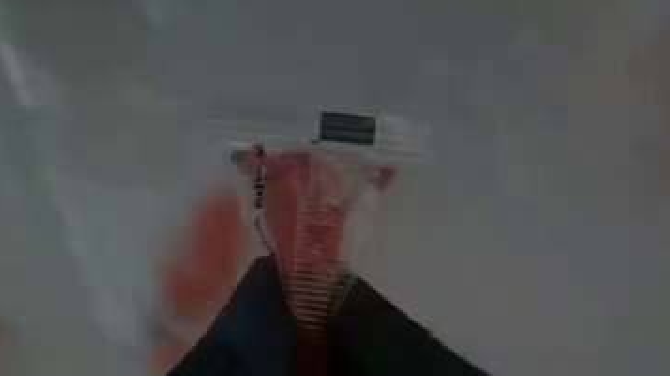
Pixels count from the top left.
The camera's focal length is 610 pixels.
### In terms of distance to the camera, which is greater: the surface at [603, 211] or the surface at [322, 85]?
the surface at [322, 85]

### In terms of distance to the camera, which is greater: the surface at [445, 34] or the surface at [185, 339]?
the surface at [445, 34]

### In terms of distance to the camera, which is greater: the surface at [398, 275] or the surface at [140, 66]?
the surface at [140, 66]

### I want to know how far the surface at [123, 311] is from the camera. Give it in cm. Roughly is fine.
20 cm

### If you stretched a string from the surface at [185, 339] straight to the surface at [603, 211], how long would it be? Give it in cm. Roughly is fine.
13 cm

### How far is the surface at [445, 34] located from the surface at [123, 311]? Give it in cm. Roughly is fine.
16 cm

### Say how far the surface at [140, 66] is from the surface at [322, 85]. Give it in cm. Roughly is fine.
9 cm

